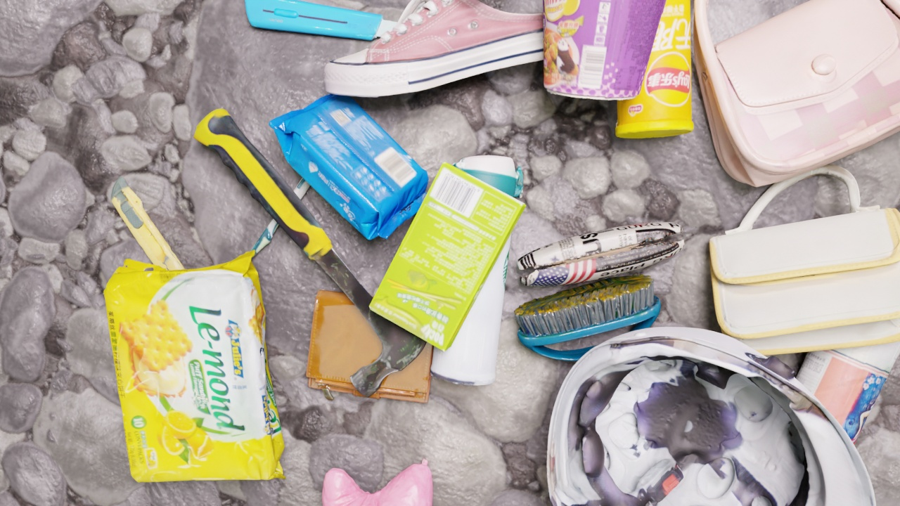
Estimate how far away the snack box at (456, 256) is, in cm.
60.2
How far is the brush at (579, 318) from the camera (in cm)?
64.4
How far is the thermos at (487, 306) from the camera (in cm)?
64.5
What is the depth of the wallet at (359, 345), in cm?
67.6
